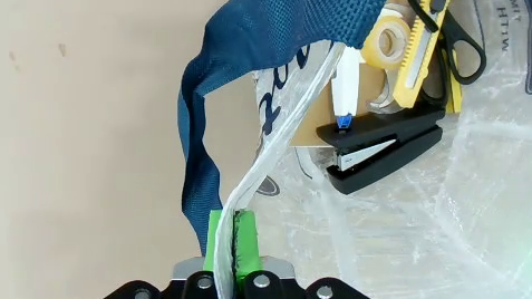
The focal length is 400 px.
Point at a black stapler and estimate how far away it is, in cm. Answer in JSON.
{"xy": [380, 142], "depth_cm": 32.5}
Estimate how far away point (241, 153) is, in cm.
37.6
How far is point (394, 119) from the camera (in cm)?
32.3
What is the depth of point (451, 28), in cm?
30.9
